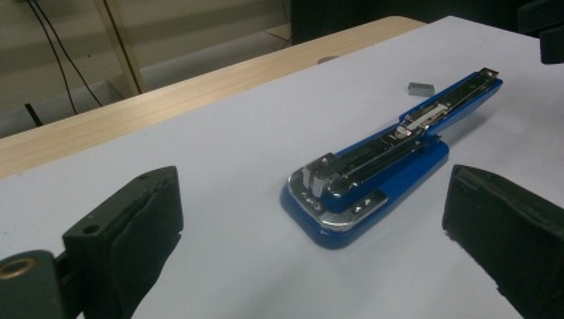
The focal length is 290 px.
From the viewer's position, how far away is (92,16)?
1.059 m

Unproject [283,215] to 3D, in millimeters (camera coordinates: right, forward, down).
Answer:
(1, 188, 36)

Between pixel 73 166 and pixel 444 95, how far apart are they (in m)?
0.298

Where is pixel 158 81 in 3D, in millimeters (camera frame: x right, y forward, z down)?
(-665, 1551, -421)

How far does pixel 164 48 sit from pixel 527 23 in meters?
1.349

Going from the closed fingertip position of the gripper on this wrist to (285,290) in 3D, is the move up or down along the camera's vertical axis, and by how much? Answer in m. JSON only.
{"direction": "down", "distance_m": 0.062}

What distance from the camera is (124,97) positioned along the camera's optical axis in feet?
4.741

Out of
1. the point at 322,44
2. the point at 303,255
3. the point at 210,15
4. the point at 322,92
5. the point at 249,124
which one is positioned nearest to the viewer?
the point at 303,255

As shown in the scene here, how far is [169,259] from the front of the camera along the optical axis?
0.166m

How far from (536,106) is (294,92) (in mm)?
236

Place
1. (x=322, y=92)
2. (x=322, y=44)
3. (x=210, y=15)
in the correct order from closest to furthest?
(x=322, y=92) < (x=322, y=44) < (x=210, y=15)

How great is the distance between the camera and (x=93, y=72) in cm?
115.1

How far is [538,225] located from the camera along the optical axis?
63 mm

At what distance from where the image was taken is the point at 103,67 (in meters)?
1.164

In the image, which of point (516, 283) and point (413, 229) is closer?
point (516, 283)

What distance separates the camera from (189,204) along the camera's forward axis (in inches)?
7.68

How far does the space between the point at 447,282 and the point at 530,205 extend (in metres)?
0.108

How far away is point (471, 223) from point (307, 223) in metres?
0.102

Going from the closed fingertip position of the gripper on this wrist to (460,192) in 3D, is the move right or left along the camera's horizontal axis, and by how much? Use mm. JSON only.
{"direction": "right", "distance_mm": 44}

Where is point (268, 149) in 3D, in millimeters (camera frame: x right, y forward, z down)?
(-12, 235, -8)

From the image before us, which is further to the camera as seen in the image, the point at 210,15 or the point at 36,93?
the point at 210,15

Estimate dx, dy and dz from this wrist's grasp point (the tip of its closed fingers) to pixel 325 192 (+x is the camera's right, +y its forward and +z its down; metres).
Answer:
(0.015, 0.055, 0.011)

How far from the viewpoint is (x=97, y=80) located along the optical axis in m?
1.175

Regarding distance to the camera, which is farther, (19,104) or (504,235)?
(19,104)

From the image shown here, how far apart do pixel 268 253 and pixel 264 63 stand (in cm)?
29.6

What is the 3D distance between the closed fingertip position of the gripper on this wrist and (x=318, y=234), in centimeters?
6.8

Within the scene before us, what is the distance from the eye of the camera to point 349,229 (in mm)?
169
